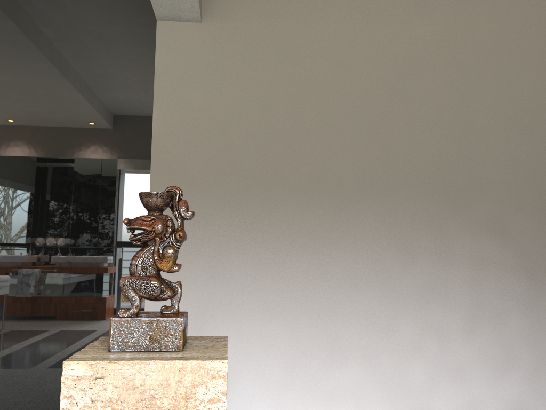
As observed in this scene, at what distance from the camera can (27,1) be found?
9.22ft

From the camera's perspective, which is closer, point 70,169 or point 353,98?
point 70,169

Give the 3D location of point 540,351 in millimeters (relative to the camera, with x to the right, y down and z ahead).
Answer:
(1613, 908, 2852)

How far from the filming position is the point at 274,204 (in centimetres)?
281

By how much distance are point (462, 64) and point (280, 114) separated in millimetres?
1224

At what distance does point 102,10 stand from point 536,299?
3.16 m

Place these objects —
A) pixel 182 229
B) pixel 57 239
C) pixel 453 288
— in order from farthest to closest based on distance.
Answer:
1. pixel 453 288
2. pixel 57 239
3. pixel 182 229

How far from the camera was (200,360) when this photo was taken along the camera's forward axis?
96 cm

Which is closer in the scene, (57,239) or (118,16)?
(57,239)

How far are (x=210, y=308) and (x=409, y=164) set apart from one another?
58.2 inches

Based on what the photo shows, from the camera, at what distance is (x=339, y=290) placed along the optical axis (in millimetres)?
2784

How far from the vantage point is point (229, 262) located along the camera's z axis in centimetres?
274

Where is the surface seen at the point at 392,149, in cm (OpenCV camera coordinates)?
(74, -31, 291)

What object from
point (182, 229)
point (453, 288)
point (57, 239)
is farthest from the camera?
point (453, 288)

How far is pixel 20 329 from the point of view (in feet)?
8.54

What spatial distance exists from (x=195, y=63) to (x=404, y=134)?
1353 mm

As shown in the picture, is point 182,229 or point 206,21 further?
point 206,21

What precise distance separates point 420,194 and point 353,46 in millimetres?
1015

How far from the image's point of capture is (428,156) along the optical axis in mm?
2927

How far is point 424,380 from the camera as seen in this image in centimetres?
277

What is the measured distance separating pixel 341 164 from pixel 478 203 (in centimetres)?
89

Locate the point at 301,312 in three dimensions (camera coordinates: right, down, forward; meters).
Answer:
(0.17, 0.65, 2.75)

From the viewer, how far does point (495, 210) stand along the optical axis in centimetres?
293
